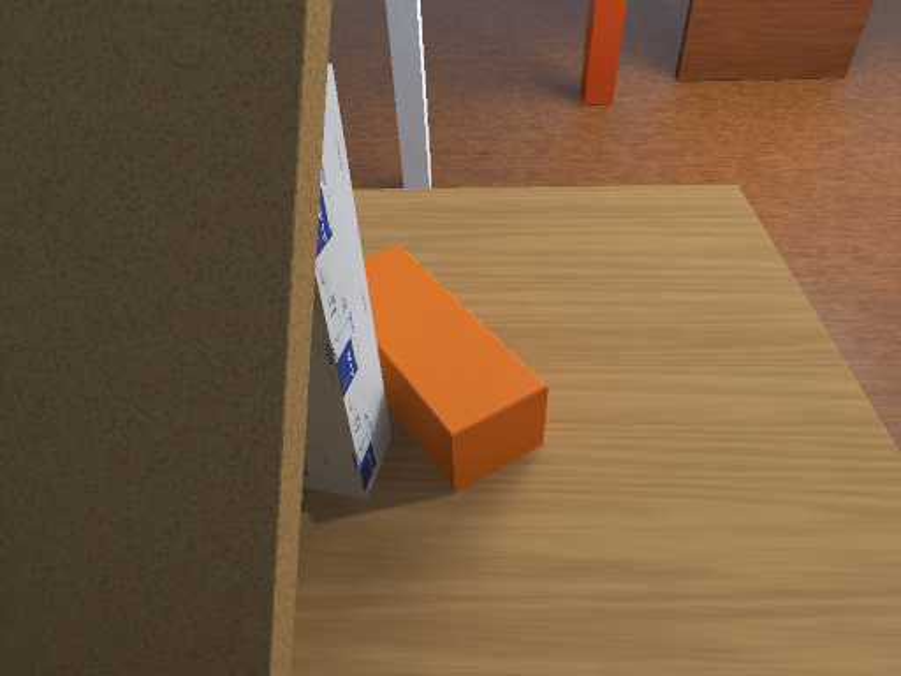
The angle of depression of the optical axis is 42°.
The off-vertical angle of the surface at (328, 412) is 0°.
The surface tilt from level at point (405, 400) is 90°.
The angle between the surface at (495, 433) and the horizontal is 90°.
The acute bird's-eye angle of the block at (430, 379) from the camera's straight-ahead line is 30°.
